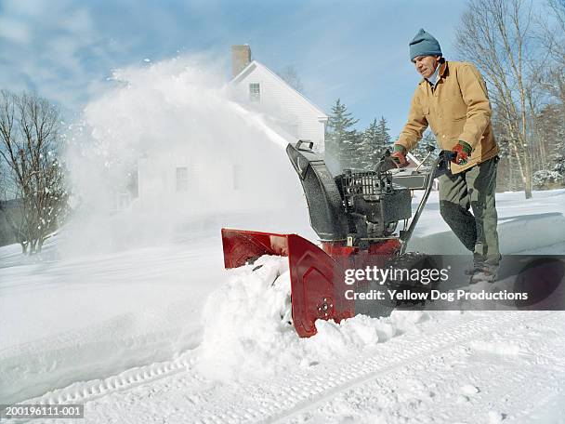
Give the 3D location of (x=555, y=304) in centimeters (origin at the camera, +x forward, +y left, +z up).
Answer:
(294, -199, -67)

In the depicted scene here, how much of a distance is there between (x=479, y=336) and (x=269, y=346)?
50.3 inches

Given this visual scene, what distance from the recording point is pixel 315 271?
239cm

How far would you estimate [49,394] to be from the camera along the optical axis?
1966 mm

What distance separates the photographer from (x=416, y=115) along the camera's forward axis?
11.2ft

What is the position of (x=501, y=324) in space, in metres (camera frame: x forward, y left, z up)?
(2.59, -1.41, -0.73)

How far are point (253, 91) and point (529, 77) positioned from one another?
7176 mm

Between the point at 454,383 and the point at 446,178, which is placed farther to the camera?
the point at 446,178

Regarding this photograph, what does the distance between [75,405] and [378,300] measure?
1809mm

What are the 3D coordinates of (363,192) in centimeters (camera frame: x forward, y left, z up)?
(266, -54, 13)

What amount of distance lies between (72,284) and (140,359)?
121 cm

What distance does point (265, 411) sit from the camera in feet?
5.62

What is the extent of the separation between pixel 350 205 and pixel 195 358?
138 cm

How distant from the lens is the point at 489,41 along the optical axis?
15.4 ft

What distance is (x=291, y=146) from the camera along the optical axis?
2770mm

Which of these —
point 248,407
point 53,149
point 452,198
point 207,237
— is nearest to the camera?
point 248,407

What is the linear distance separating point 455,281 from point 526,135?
5.07 metres

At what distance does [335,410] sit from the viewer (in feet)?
5.56

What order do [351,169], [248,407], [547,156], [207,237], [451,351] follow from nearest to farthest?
[248,407] → [451,351] → [351,169] → [207,237] → [547,156]

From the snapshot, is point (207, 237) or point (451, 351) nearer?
point (451, 351)

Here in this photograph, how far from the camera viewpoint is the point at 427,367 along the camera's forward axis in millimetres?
2025

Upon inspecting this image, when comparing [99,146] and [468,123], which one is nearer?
[468,123]

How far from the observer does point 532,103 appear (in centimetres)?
577
